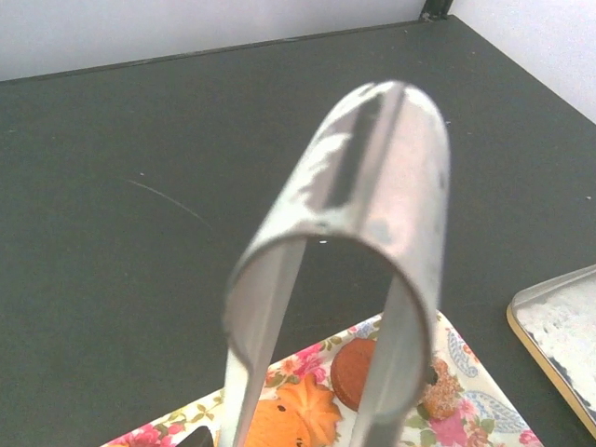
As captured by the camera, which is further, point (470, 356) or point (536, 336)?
point (536, 336)

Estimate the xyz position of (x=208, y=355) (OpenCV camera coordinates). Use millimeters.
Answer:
(-58, 85, 255)

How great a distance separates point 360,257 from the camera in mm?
320

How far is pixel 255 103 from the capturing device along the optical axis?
1.360 ft

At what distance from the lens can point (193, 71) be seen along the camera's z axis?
0.432m

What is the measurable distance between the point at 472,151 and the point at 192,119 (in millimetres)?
286

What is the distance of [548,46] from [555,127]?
0.143 metres

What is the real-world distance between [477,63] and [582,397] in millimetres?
418

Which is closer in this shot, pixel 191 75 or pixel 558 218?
pixel 558 218

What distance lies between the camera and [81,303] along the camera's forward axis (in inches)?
10.26

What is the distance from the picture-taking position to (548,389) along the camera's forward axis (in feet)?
0.923

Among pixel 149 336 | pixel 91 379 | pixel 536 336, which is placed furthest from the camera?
pixel 536 336

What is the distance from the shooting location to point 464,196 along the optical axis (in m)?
0.382

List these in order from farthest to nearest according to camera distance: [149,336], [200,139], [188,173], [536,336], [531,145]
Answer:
1. [531,145]
2. [200,139]
3. [188,173]
4. [536,336]
5. [149,336]

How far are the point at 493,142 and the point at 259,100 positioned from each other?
0.252 m

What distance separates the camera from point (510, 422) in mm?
254

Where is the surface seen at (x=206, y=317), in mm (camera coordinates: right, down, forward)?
(-62, 63, 270)

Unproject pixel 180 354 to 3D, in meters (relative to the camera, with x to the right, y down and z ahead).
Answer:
(-0.075, 0.083, 0.252)

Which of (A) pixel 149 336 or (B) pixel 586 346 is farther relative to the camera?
(B) pixel 586 346

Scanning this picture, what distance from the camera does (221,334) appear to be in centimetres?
26.5

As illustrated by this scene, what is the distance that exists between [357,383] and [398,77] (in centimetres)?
37.3

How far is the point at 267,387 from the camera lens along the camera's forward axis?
24.3 cm

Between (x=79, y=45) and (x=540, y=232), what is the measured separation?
0.514 m
